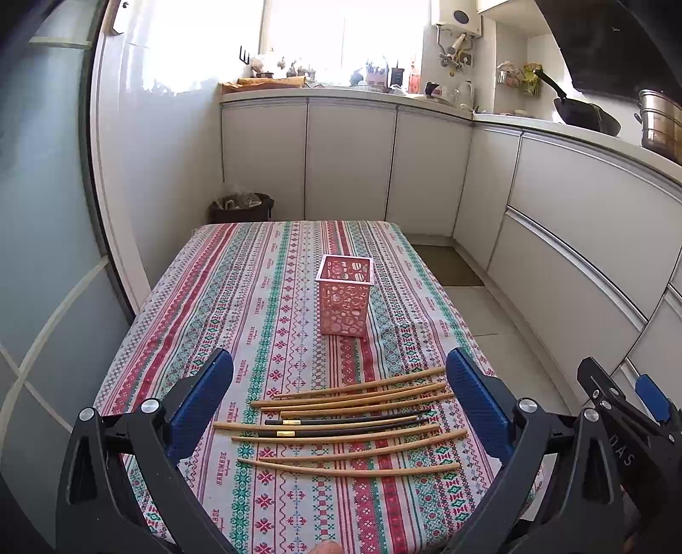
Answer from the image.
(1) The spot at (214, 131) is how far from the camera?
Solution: Approx. 89.0 centimeters
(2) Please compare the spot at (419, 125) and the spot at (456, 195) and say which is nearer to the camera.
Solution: The spot at (419, 125)
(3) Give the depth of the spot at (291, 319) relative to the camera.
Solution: Approx. 41.6 centimeters
